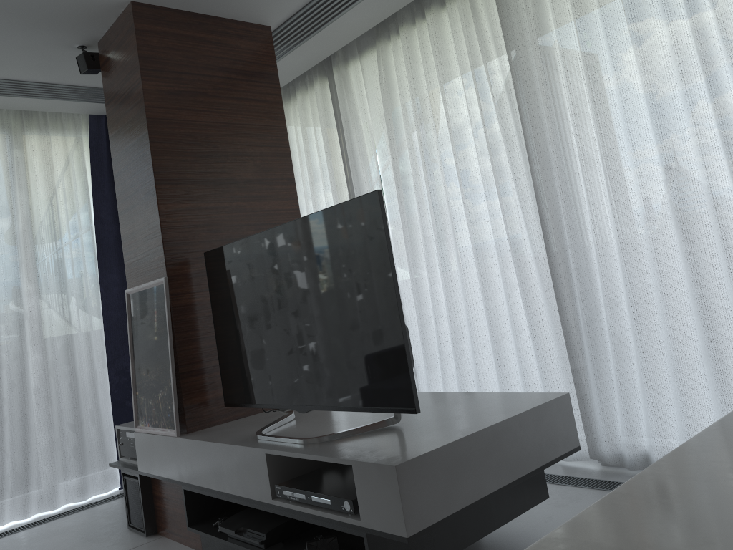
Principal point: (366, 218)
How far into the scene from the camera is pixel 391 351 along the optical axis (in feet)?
6.56

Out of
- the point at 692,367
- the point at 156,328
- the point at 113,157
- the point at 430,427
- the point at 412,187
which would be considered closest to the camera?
the point at 430,427

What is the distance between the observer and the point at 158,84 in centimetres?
305

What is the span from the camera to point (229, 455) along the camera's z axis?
240 cm

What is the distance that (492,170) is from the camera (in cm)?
337

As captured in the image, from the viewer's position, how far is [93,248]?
14.2 feet

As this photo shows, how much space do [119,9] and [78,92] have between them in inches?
43.8

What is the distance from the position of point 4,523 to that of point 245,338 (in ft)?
7.48

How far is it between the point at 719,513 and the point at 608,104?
2.60m

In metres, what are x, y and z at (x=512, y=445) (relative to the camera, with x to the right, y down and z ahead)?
(0.47, 0.73, 2.03)

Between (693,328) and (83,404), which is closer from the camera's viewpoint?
(693,328)

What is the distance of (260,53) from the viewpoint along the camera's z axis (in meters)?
3.48

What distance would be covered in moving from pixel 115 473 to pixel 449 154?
119 inches

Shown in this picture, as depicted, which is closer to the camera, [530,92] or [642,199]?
[642,199]

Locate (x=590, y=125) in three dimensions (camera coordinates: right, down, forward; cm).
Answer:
(104, -43, 292)

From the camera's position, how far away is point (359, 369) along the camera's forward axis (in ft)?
6.96

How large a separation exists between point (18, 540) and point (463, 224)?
2.95m

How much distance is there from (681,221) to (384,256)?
4.40 ft

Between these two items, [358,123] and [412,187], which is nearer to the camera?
[412,187]

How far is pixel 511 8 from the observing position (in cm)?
317

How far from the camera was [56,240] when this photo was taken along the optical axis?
4154 millimetres

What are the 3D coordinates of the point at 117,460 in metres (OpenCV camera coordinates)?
(-1.65, 1.60, 4.19)

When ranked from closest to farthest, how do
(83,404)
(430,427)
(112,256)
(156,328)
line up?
(430,427) < (156,328) < (83,404) < (112,256)
